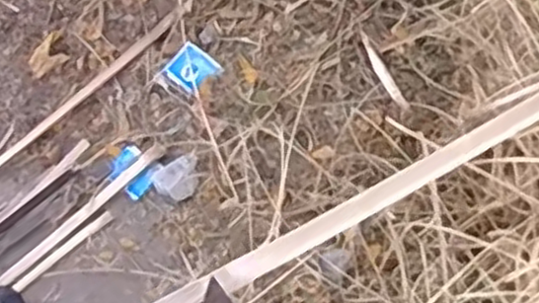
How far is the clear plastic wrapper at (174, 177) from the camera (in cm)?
96.9
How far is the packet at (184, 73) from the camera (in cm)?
102.0
